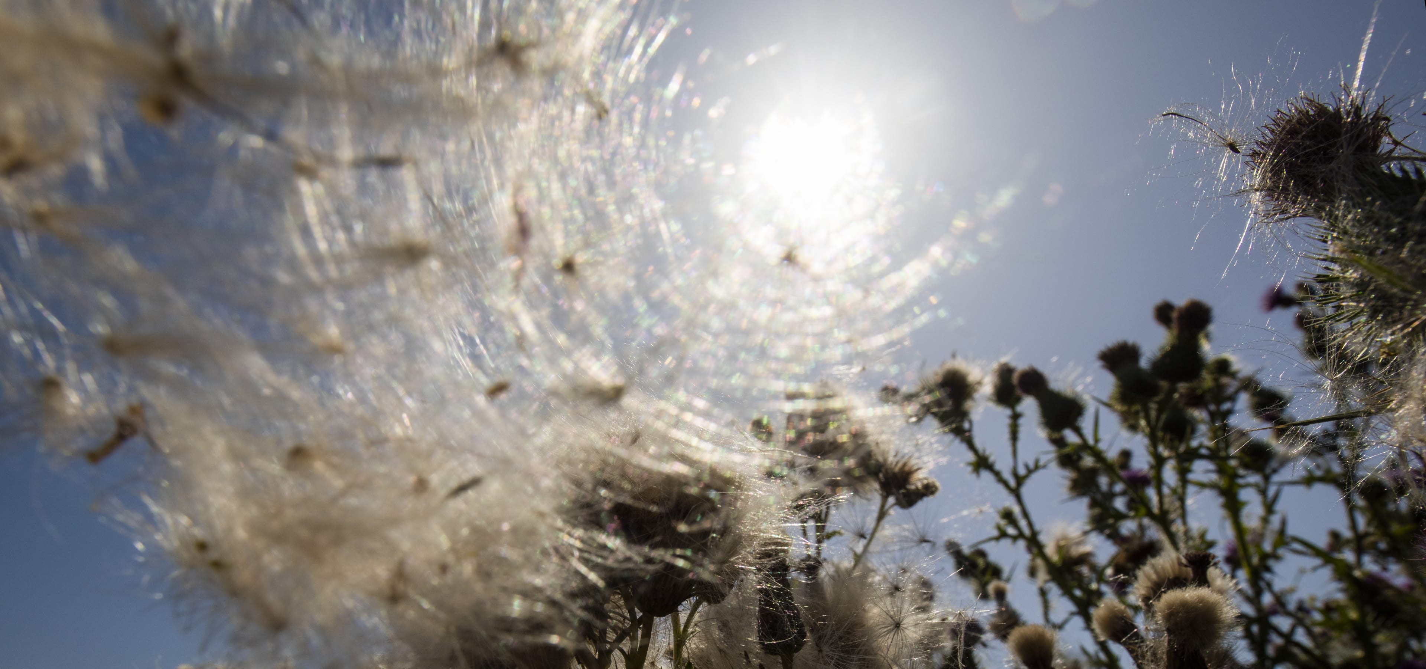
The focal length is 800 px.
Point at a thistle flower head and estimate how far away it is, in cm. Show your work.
Pixel: (1315, 151)
Endpoints: (1254, 191), (1383, 107)
Span in pixels = sqrt((1383 - 1254)^2 + (191 - 107)^2) = 154 px
Real span ≈ 3.0 cm
Distance = focal length * real span / span in pixels = 800 * 3.0 / 154 = 15.6 cm
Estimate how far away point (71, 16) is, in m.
0.082
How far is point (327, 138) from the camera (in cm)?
10.2
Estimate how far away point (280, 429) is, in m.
0.108
